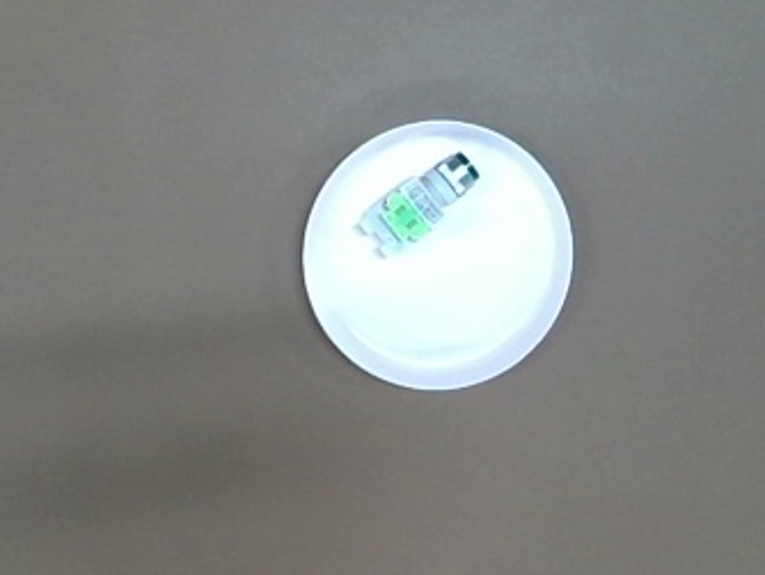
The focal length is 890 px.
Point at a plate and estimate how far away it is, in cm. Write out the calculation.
Position in the image: (450, 314)
Edges: (301, 256), (573, 256)
Span in pixels = 573 - 301 = 272 px
Physical span ≈ 18.6 cm
Distance from the camera = focal length * physical span / span in pixels = 890 * 18.6 / 272 = 60.9 cm
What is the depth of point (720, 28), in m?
0.595
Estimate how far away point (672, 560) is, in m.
0.659
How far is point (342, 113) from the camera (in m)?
0.607
